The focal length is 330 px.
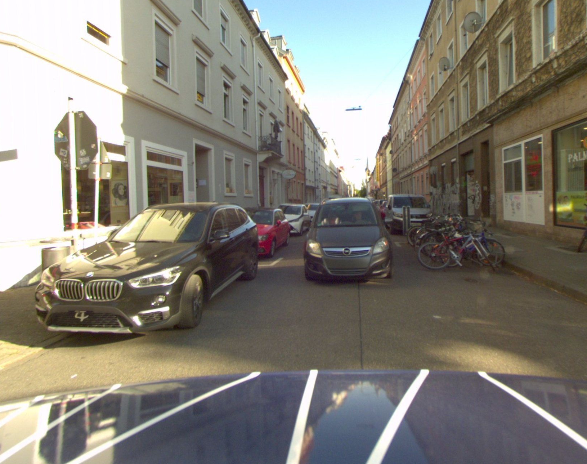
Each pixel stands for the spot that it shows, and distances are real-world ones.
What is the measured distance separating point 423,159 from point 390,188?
1358 inches

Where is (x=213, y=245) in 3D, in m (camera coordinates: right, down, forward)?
(-1.35, 0.21, 5.64)

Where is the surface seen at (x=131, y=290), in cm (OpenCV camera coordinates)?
(-175, 62, 375)

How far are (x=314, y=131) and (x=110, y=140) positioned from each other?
39.3m

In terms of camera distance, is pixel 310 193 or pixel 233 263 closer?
pixel 233 263

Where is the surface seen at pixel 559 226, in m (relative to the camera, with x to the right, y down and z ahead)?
(7.61, -0.15, 8.93)

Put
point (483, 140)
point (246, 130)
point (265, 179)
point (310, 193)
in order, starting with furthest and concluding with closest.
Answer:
point (310, 193)
point (265, 179)
point (246, 130)
point (483, 140)

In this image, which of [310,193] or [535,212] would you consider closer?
[535,212]

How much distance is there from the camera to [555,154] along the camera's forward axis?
882 cm

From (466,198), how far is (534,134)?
27.5 feet

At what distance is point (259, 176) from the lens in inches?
797

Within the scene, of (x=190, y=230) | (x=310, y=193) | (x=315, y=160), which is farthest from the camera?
(x=315, y=160)

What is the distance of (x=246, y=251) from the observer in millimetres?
6582

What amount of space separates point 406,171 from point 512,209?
2845 cm

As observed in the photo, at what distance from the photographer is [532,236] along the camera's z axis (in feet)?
33.7

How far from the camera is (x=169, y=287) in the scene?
4.02 m

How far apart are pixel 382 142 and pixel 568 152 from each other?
64972mm

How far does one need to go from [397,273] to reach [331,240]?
85.7 inches

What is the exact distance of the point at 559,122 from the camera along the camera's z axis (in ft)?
27.4

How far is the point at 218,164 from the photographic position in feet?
48.5

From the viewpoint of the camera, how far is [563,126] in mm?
8261

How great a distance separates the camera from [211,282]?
4.98 metres

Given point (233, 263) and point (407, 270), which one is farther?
point (407, 270)
